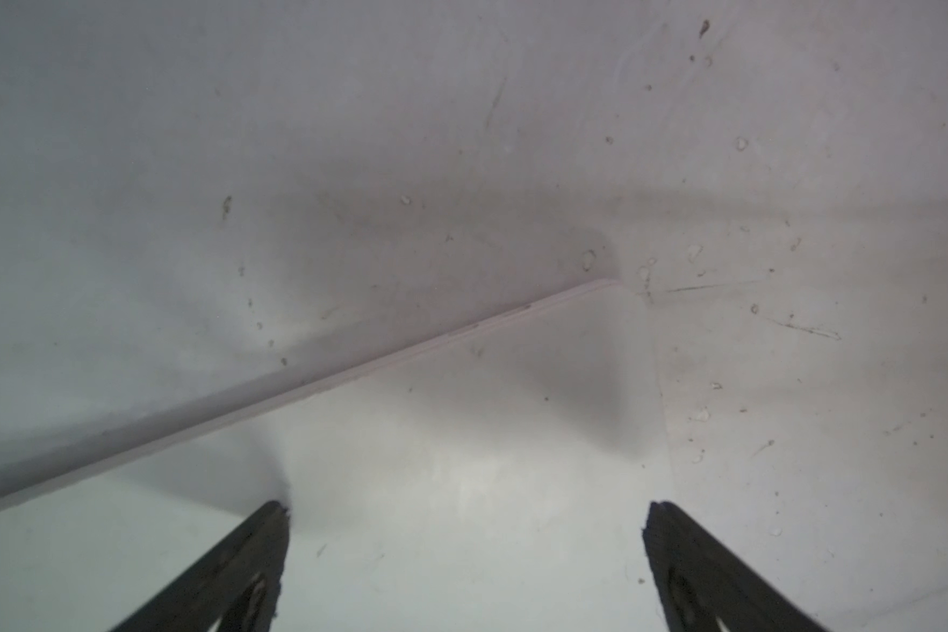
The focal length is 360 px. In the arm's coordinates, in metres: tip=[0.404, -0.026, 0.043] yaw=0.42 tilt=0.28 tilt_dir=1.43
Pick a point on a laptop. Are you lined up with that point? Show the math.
Laptop: pixel (468, 474)
Where the gripper would land: (464, 472)
Error right in the image ≈ 0.001 m
Error up in the image ≈ -0.001 m
Image right, in the arm's axes = (cos(yaw), sin(yaw)) = (cos(0.42), sin(0.42)) = (0.913, 0.408)
Image up, in the arm's axes = (-sin(yaw), cos(yaw)) = (-0.408, 0.913)
Move = error right · image right + error up · image up = 0.001 · (0.913, 0.408) + (-0.001) · (-0.408, 0.913) = (0.001, -0.001) m
Target = tip + move = (0.404, -0.026) + (0.001, -0.001) = (0.405, -0.027) m
Length of the move = √(0.001² + (-0.001)²) = 0.001 m
Lined up (within 0.02 m)? 0.001 < 0.02, so yes
